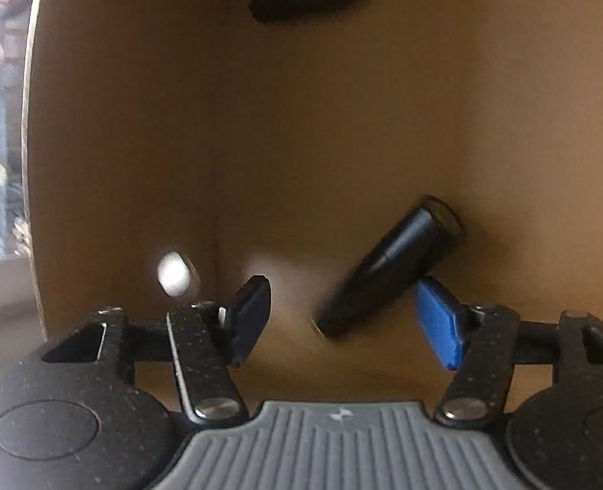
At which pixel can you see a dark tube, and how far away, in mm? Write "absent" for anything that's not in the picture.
[392, 266], 144 mm
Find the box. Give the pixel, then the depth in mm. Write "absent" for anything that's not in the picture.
[589, 80], 119 mm
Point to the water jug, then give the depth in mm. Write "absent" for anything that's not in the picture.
absent
